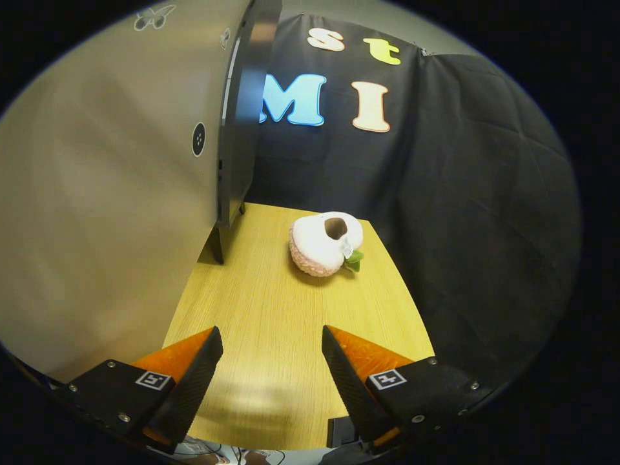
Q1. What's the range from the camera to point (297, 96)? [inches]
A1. 24.6 in, roughly.

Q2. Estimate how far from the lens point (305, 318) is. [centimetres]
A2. About 32.5 cm.

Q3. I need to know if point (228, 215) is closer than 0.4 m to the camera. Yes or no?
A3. Yes.

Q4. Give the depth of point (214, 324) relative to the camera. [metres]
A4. Roughly 0.266 m from the viewpoint.

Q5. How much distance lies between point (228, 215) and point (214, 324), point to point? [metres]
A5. Somewhere around 0.209 m.

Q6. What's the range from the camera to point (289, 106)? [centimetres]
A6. Roughly 63.8 cm.

